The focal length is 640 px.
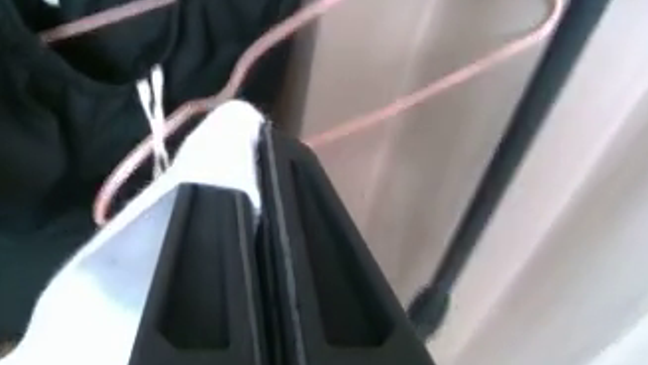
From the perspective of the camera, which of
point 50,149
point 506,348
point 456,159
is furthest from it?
point 506,348

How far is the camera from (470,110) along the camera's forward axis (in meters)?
0.761

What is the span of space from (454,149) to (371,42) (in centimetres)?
16.9

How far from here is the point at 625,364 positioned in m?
0.974

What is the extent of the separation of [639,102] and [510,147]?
1.111ft

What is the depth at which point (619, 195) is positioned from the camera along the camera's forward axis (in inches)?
32.07

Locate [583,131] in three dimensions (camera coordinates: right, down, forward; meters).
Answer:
(0.284, -0.057, 0.783)

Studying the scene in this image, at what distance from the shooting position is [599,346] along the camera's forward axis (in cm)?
95.1

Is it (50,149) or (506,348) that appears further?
(506,348)

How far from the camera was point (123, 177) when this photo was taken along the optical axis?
646 mm

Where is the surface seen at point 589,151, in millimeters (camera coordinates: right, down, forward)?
(299, -36, 809)

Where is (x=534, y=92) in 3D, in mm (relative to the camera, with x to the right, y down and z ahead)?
(132, -58, 444)

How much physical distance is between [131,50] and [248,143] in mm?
537

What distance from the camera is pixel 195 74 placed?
0.643m

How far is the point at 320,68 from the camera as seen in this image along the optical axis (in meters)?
0.769

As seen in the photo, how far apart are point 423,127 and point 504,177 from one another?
0.335 metres

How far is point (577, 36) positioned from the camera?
410 mm

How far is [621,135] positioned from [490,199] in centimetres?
34.3

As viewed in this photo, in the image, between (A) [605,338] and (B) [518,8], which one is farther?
(A) [605,338]

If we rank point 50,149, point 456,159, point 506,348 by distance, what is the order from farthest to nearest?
point 506,348 > point 456,159 > point 50,149

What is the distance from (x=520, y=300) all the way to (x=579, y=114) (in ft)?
1.151

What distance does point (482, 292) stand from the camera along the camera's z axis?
102.5 centimetres
